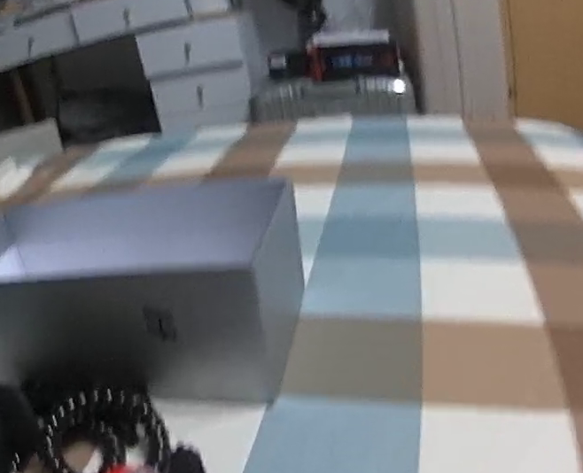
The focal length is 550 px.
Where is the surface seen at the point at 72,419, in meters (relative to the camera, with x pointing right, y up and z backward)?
(-0.086, -0.071, -0.195)

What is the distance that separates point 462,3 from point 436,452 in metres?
1.639

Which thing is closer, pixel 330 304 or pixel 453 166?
pixel 330 304

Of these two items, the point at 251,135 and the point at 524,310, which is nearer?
the point at 524,310

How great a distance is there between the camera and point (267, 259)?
0.213 m

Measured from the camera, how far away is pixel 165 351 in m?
0.213

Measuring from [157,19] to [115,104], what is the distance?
0.490 m

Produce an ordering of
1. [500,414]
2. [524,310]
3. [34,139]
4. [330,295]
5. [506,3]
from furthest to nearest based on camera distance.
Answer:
[506,3] > [34,139] > [330,295] > [524,310] > [500,414]

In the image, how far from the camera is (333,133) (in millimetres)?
604

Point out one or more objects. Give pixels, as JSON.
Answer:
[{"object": "black beaded bracelet", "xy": [100, 437]}]

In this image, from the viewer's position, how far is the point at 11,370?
234mm

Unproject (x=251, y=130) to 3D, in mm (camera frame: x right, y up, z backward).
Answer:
(-45, 129, -657)

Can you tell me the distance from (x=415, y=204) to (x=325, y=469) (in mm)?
250

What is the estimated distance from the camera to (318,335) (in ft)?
0.851

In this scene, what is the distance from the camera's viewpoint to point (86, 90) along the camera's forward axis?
7.207 ft

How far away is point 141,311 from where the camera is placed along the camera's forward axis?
206 millimetres

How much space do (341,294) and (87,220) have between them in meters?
0.150

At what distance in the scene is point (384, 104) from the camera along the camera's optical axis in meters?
1.495
